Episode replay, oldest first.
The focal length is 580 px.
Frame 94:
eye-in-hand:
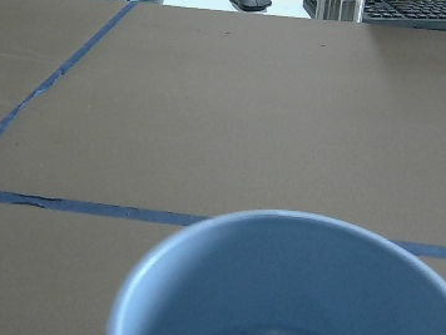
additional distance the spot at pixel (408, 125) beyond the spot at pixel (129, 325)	30.9 cm
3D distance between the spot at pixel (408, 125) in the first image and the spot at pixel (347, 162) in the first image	8.4 cm
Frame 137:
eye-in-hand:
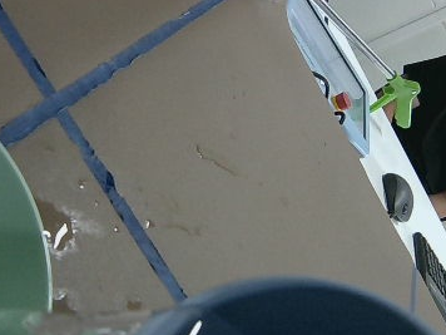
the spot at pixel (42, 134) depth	27.0 cm
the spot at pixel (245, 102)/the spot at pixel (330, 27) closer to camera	the spot at pixel (245, 102)
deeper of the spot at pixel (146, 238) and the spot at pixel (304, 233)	the spot at pixel (304, 233)
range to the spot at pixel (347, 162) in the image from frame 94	38.9 cm
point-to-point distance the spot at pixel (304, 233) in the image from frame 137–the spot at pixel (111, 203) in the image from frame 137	22.6 cm
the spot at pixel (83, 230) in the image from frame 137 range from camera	27.3 cm
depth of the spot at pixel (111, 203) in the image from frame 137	29.4 cm
